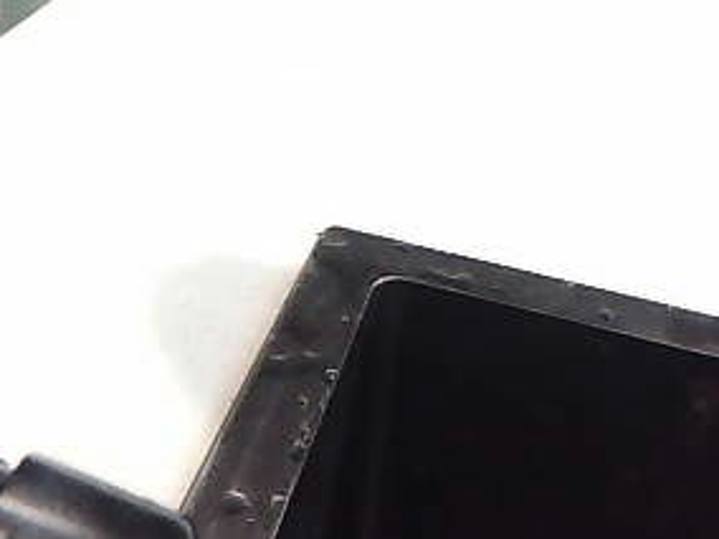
Could you estimate how far the spot at pixel (449, 112) is from the camera? Tell me briefly.
About 51.2 centimeters from the camera.
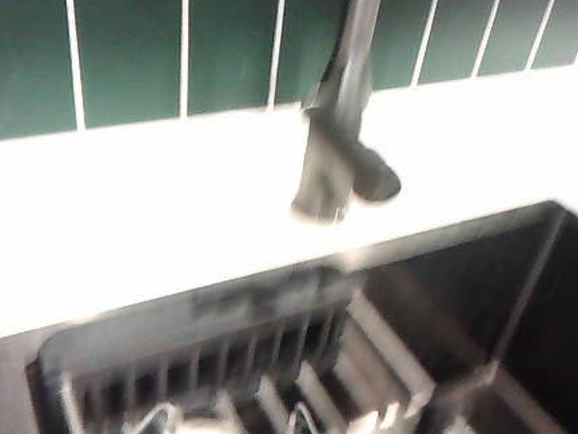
Could you estimate how far the spot at pixel (293, 140) is from the camera? Tell me briefly.
About 52.6 centimeters from the camera.
